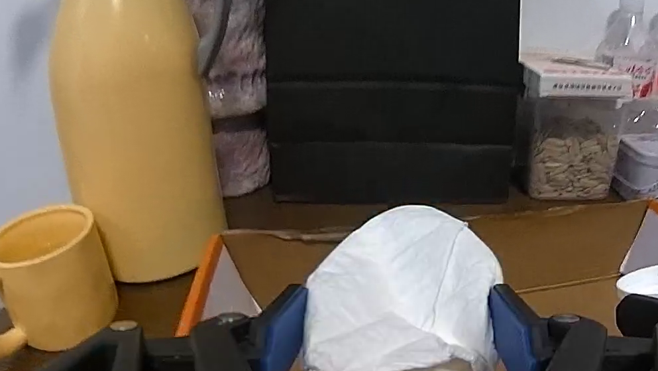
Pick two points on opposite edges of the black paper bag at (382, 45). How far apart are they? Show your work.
Physical size ≈ 24.3 cm
Opposite edges: (265, 46), (519, 45)
Size in pixels = sqrt((519 - 265)^2 + (46 - 45)^2) = 254 px
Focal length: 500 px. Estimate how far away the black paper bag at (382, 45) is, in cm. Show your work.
Depth = focal length * physical size / size in pixels = 500 * 24.3 / 254 = 47.8 cm
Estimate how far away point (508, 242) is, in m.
0.344
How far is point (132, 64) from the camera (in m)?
0.314
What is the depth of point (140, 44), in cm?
31.6
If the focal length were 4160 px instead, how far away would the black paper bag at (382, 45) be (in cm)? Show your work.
Depth = focal length * physical size / size in pixels = 4160 * 24.3 / 254 = 398.0 cm
